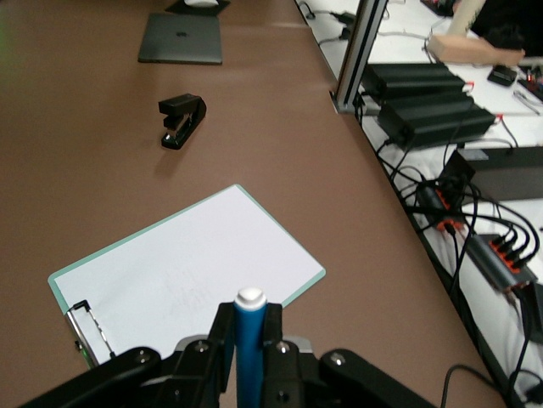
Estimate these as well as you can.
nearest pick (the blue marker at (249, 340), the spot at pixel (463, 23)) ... the blue marker at (249, 340)
